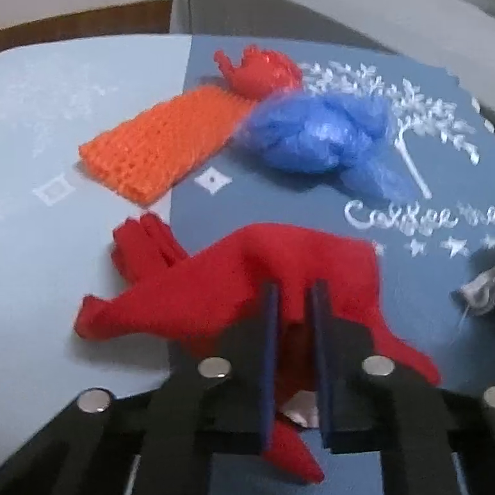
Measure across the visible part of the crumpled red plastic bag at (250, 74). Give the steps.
Actual size ~ 6.4 cm
Endpoints: (221, 79), (298, 66)
Apparent size = sqrt((298 - 221)**2 + (79 - 66)**2) = 78 px
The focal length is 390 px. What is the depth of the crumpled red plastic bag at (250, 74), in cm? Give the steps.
Depth = focal length * actual size / apparent size = 390 * 6.4 / 78 = 32.0 cm
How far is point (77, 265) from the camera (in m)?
0.176
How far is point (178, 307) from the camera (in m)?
0.128
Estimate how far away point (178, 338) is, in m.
0.128
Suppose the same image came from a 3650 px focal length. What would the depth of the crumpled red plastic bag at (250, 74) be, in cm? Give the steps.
Depth = focal length * actual size / apparent size = 3650 * 6.4 / 78 = 299.5 cm
